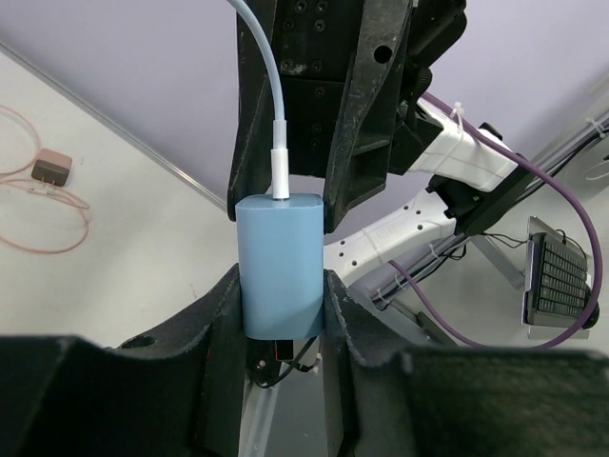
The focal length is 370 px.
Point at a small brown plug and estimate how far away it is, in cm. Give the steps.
Position in the image: (52, 171)
Opposite edges: (47, 182), (57, 152)
Span in pixels = √((57 - 47)² + (182 - 152)²) = 32 px
True span ≈ 4.6 cm
Depth = focal length · true span / span in pixels = 370 · 4.6 / 32 = 53.2 cm
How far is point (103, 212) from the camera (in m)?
0.55
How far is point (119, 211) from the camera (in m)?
0.57
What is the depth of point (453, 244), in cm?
76.2
